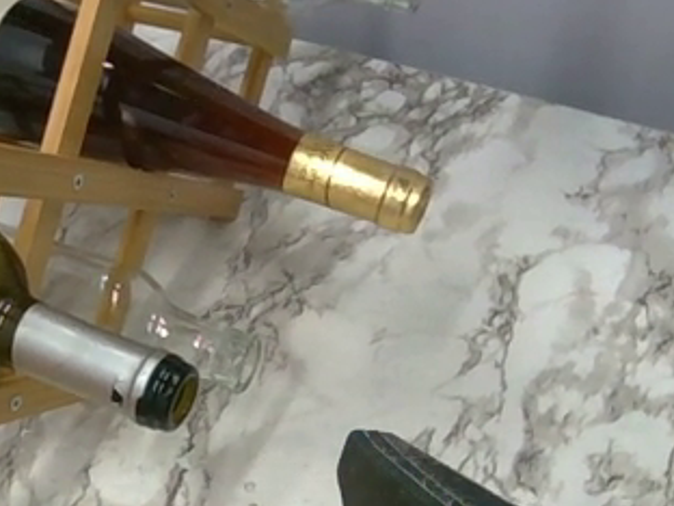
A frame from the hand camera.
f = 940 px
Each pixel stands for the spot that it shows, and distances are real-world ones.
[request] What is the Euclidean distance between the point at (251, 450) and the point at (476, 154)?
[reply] Approximately 0.277 m.
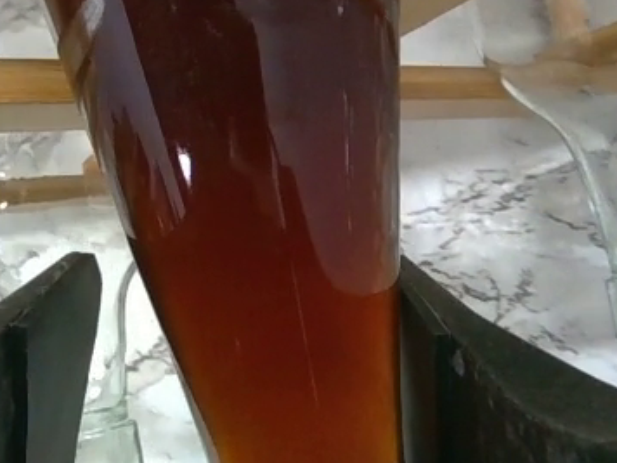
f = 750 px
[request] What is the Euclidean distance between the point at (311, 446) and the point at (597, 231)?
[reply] Approximately 0.163 m.
